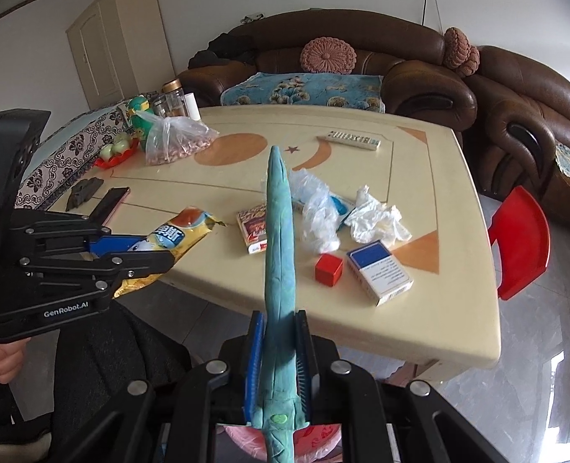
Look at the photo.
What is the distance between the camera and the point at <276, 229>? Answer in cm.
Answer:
13.1cm
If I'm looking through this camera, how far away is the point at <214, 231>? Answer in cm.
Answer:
44.3cm
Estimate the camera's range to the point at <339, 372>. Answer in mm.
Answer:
69mm
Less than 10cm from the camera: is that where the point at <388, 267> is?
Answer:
nope
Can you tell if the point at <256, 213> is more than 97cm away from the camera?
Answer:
nope
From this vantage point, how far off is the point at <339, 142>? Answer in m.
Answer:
0.637m
